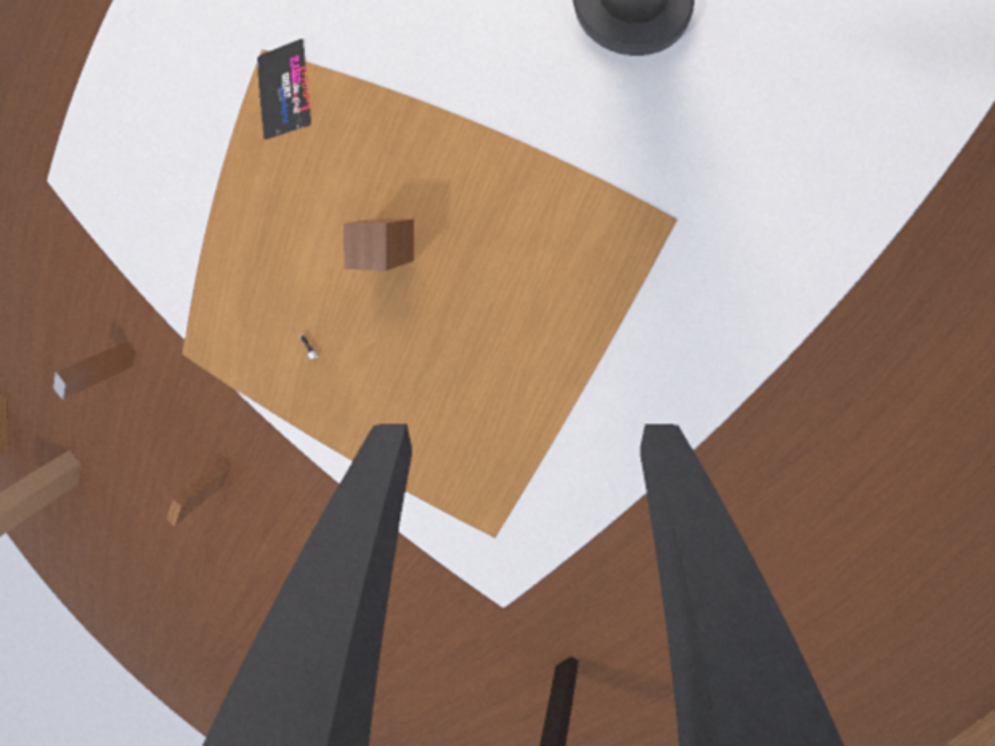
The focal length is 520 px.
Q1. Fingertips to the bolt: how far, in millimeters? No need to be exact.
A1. 402 millimetres

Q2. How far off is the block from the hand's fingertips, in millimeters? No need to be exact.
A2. 294 millimetres

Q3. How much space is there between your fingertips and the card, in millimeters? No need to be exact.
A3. 438 millimetres

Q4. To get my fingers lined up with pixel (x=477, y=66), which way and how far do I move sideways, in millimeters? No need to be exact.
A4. 36 millimetres left

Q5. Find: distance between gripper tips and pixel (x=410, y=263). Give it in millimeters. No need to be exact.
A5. 341 millimetres

